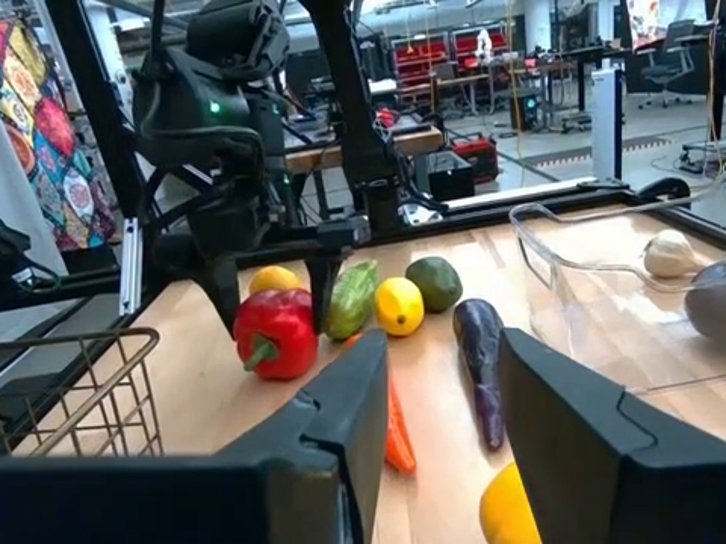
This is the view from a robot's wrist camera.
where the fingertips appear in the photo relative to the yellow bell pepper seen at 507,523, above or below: above
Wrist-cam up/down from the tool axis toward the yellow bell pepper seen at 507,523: down
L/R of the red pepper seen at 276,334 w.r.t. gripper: left
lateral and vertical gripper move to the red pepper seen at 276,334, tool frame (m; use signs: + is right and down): [-0.108, 0.138]
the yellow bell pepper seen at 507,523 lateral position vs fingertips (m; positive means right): 0.040
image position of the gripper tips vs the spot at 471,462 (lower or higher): higher
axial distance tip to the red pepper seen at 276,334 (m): 0.277
